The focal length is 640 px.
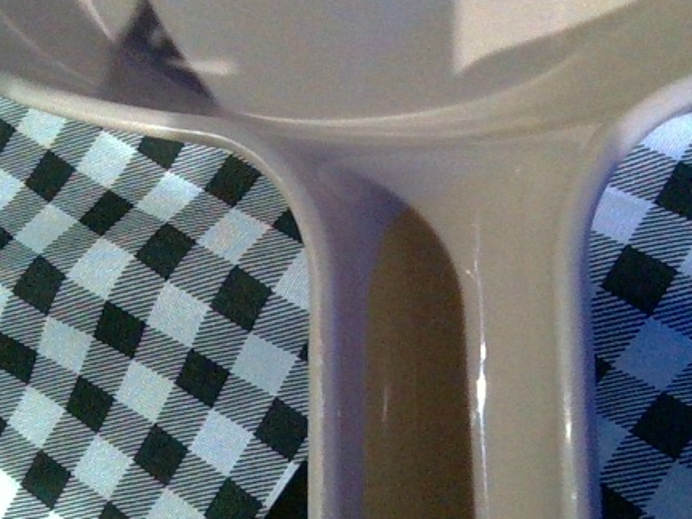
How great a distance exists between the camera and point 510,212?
78mm

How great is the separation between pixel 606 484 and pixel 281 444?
0.06 m

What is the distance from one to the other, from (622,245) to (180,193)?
0.10m

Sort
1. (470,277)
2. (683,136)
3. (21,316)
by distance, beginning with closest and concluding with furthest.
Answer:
(470,277)
(683,136)
(21,316)

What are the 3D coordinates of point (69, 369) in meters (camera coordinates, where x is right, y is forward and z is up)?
(-0.063, 0.146, -0.025)

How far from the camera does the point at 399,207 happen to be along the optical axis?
0.273 ft

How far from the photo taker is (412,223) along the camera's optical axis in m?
0.08

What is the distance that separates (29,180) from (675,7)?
14.6 cm

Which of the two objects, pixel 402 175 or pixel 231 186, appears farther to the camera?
pixel 231 186

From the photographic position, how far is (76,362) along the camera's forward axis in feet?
0.48

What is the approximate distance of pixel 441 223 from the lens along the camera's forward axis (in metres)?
0.08

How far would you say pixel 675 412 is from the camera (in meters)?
0.12

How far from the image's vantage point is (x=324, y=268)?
0.224ft

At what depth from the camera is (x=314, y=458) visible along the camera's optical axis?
0.07 m

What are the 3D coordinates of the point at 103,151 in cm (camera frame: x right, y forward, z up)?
(-5.7, 15.3, 2.5)

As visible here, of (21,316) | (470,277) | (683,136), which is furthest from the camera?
(21,316)

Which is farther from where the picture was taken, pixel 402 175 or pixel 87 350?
pixel 87 350

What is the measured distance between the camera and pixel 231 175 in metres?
0.14

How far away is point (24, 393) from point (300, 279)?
0.07 m

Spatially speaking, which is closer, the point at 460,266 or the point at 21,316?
the point at 460,266

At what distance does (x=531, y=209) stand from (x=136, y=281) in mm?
99

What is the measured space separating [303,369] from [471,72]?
69mm

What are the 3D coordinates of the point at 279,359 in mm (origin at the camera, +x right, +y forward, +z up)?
(-14, 134, -21)
